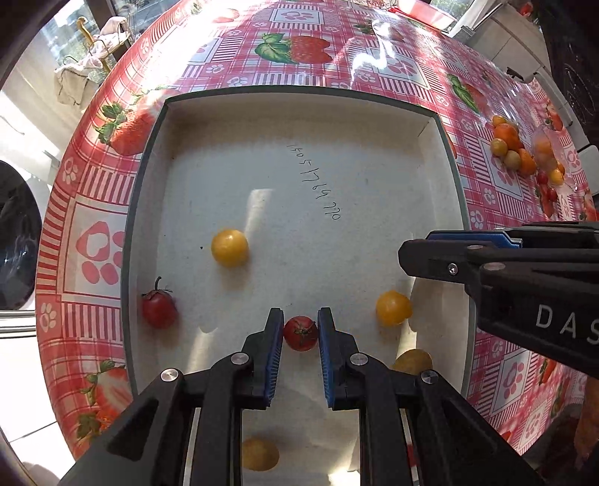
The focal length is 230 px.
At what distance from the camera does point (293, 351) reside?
134mm

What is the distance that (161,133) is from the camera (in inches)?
4.87

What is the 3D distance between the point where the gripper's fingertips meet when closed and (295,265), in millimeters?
31

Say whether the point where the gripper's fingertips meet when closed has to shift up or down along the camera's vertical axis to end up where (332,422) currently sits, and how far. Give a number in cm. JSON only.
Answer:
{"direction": "down", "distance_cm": 8.0}

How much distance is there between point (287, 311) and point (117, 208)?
5.72 inches

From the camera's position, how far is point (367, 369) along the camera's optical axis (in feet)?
0.241

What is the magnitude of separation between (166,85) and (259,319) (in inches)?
9.13

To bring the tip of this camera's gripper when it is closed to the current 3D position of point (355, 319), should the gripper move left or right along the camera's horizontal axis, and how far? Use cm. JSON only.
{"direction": "right", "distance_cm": 3.4}

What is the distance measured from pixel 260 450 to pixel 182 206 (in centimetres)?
16.9

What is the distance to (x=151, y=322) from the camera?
0.113 m

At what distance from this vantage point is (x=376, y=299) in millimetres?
142

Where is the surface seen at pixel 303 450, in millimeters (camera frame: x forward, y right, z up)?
(123, 1, -141)

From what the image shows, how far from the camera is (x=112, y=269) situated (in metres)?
0.123

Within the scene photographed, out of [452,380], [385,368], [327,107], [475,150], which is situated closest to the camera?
[385,368]

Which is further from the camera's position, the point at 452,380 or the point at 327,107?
the point at 327,107

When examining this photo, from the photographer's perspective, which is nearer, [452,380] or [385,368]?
[385,368]

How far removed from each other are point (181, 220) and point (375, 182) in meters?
0.138

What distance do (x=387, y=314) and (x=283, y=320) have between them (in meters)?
0.061

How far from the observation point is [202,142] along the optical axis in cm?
14.9

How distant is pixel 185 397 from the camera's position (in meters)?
0.062

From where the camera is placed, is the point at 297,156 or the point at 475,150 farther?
the point at 475,150

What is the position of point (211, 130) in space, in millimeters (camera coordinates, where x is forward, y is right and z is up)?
(151, -70, 97)

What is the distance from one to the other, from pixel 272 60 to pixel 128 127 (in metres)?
0.158

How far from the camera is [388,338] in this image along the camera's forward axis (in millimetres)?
139

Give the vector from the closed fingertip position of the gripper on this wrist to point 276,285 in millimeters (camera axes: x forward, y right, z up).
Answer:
(8, -15, 17)

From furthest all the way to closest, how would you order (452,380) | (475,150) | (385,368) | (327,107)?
(475,150)
(327,107)
(452,380)
(385,368)

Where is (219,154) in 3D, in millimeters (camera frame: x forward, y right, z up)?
(149, -60, 73)
